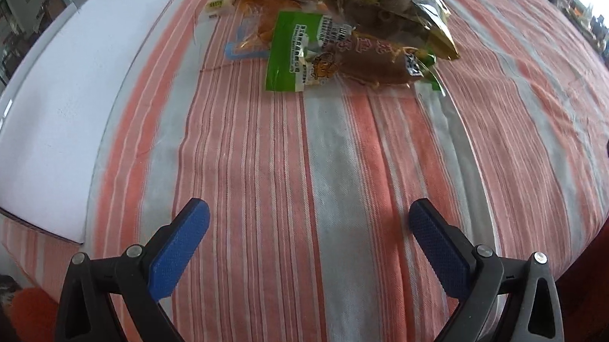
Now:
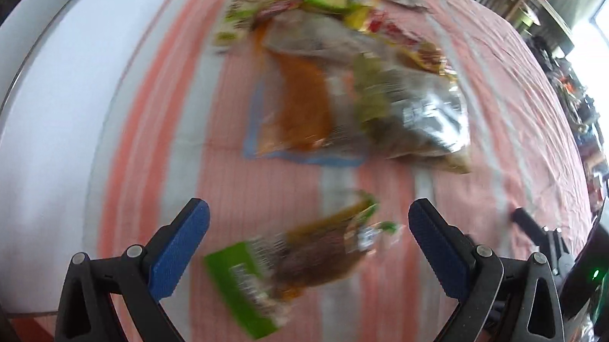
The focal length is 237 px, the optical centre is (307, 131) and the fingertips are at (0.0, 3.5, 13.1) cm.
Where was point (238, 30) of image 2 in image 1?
out of view
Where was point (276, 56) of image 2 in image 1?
[254, 1]
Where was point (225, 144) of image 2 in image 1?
[216, 66]
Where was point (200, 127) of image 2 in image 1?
[196, 63]
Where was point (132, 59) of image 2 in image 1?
[141, 47]
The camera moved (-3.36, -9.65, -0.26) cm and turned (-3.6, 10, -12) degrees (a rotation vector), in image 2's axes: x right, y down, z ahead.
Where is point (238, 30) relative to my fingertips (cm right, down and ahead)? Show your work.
Match in image 1: out of view, so can't triangulate
Depth ≈ 21.0 cm
Right of the camera ≈ -6.8 cm
Down from the camera ≈ -9.9 cm
Offset = (right, down, depth) - fingertips = (-6.8, -9.9, 21.0) - (0.0, 3.5, 13.1) = (-6.8, -13.4, 7.9) cm
If I closed now, would that point be between the fingertips? no
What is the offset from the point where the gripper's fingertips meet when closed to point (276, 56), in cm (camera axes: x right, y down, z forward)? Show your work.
Match in image 1: (254, 1)
Lens distortion: too large to triangulate
Depth ≈ 19.9 cm
Right of the camera ≈ -2.8 cm
Down from the camera ≈ -6.6 cm
Offset = (right, down, depth) - fingertips = (-2.8, -6.6, 19.9) - (0.0, 3.5, 13.1) = (-2.8, -10.1, 6.8) cm
If I closed now, would that point be between the fingertips? no
